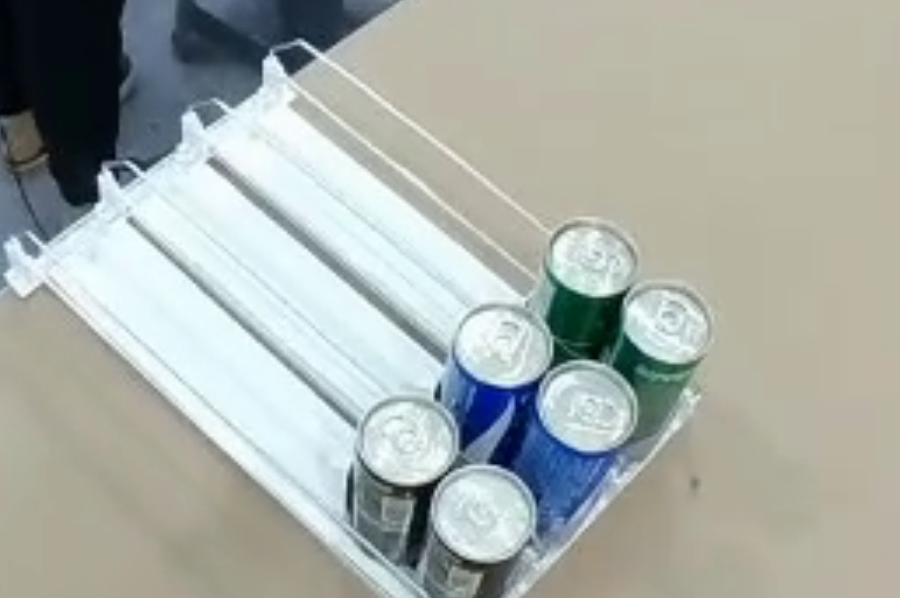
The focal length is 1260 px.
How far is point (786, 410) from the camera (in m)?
0.807
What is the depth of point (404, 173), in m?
0.858
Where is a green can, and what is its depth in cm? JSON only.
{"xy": [663, 344], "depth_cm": 65.2}
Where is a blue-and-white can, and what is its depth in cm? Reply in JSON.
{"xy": [502, 347], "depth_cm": 64.0}
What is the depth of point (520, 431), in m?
0.678
